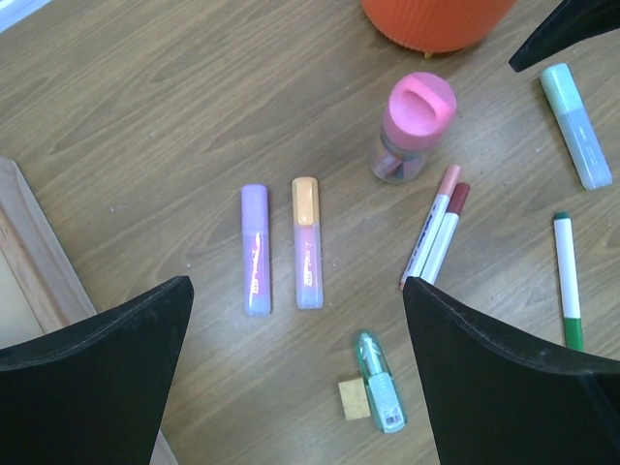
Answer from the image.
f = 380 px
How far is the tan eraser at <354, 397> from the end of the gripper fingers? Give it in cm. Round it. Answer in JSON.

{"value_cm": 21}

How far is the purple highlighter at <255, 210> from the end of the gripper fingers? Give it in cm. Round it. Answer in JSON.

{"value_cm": 20}

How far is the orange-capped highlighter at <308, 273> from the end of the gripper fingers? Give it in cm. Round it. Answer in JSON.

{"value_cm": 19}

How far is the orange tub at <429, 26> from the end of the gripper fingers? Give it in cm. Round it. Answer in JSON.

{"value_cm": 27}

